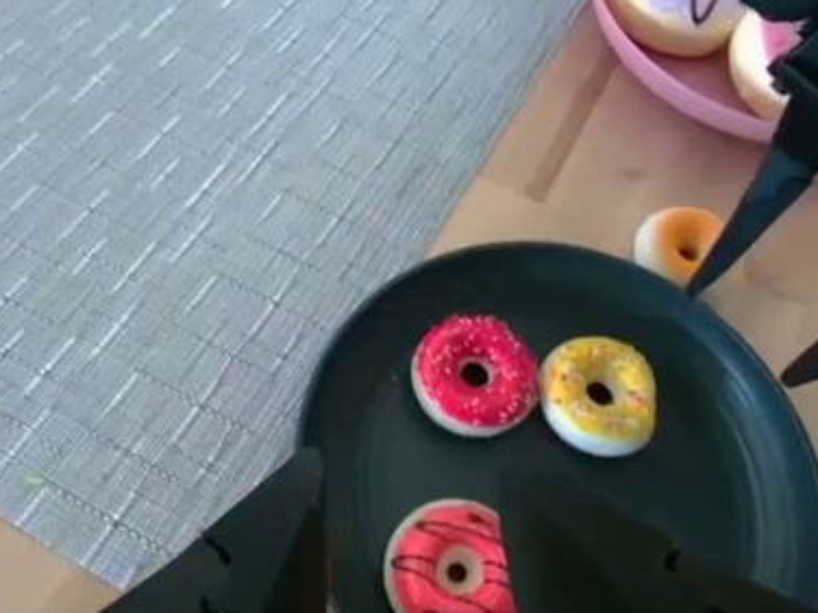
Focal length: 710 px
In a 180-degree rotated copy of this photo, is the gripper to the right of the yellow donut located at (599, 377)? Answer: Yes.
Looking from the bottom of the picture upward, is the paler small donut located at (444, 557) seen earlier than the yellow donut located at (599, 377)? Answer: Yes.
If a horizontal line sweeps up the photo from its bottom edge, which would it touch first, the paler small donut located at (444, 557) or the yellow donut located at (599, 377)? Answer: The paler small donut.
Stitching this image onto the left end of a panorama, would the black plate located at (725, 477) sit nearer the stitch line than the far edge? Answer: Yes.
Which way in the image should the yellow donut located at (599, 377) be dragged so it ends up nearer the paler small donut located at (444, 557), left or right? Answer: Left.
